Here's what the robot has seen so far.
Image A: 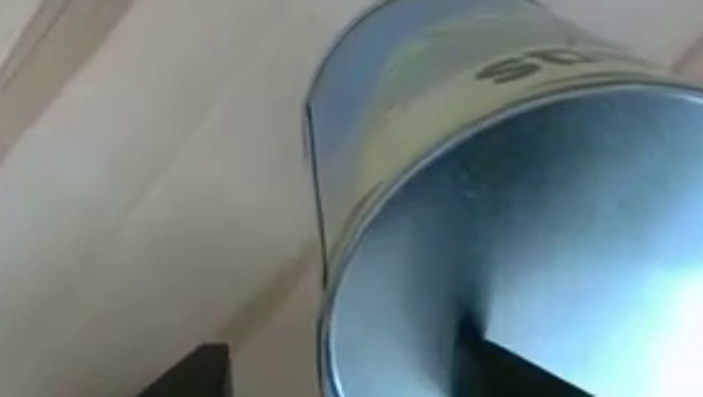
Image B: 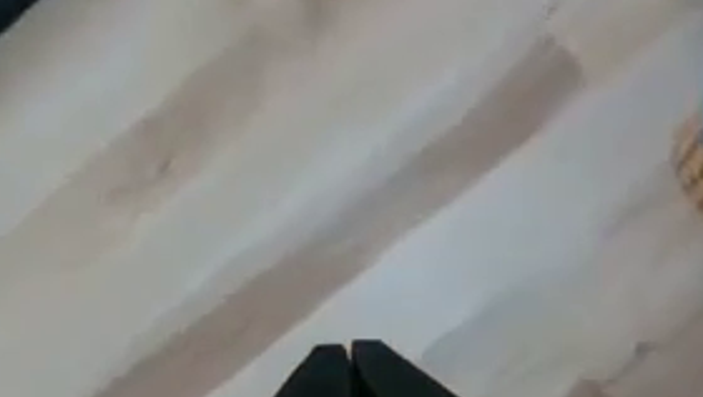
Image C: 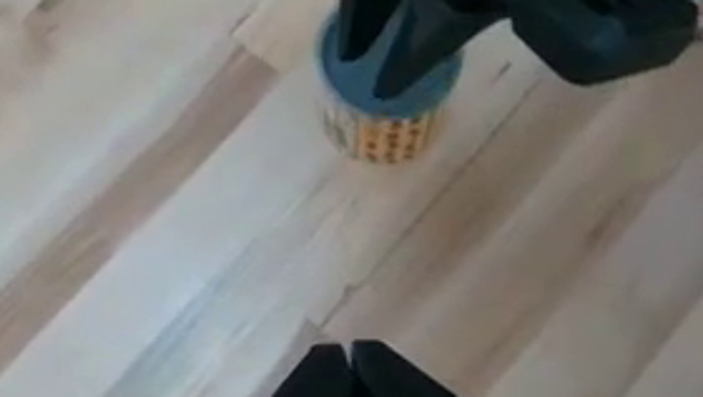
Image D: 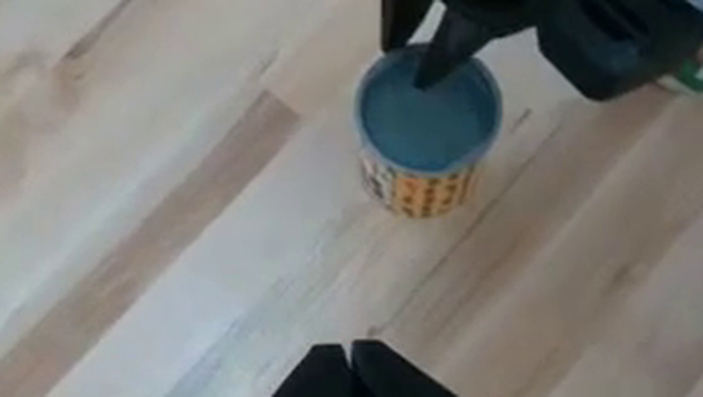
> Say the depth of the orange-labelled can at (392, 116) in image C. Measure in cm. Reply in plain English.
It's 34.7 centimetres away.
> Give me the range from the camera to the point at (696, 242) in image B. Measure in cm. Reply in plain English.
Around 34.7 centimetres.
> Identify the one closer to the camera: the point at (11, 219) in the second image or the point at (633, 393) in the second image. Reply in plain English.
That would be the point at (633, 393) in the second image.
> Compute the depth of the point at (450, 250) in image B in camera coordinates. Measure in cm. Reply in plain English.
Roughly 36.4 centimetres from the viewpoint.
